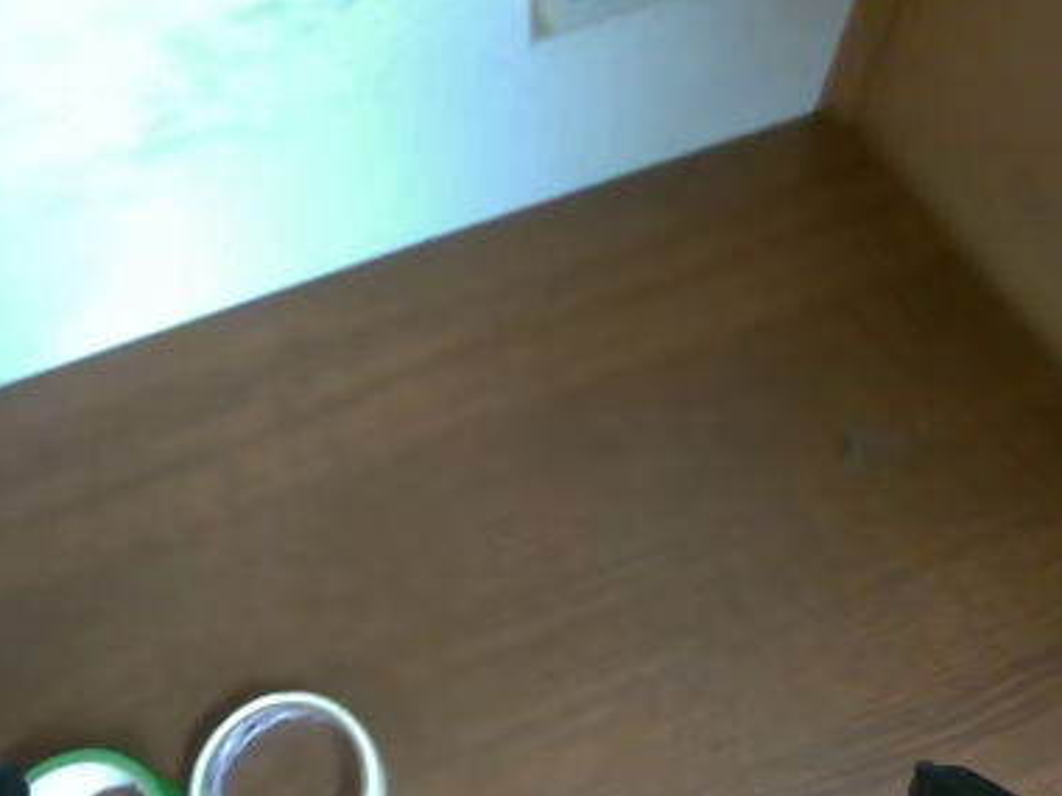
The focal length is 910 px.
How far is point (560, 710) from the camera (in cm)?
46.3
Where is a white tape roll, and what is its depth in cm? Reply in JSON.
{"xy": [292, 705], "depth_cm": 45.7}
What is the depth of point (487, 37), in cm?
50.5
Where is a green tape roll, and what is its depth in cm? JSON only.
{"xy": [85, 772], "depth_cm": 42.6}
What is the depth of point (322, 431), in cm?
55.6
